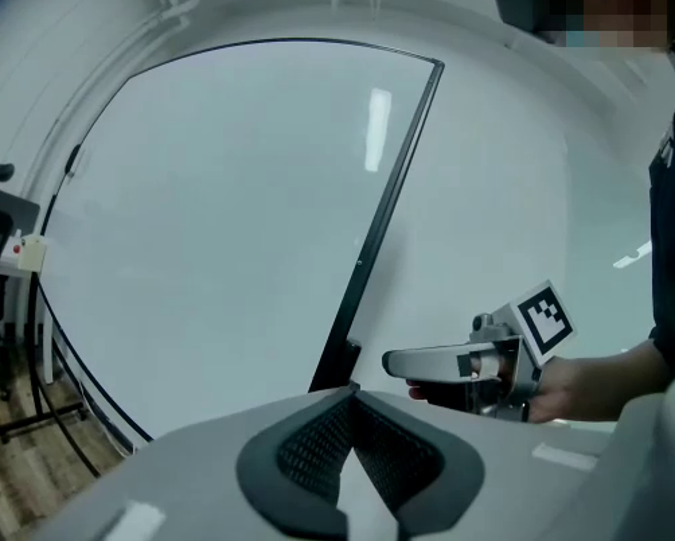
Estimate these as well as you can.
what depth is the whiteboard at column 218, row 218 at
Round it. -> The camera is separated from the whiteboard at column 218, row 218 by 27 inches.
depth from camera for the point at column 369, row 294
Round it. -> Seen from the camera, the point at column 369, row 294 lies at a depth of 24 inches.
Need to know the nearer one: the point at column 213, row 185 or the point at column 281, row 304. -> In the depth comparison of the point at column 213, row 185 and the point at column 281, row 304, the closer one is the point at column 281, row 304.
The point at column 362, row 331 or the point at column 240, row 117: which one is nearer the camera? -> Comparing how far the point at column 362, row 331 and the point at column 240, row 117 are from the camera, the nearer is the point at column 362, row 331.
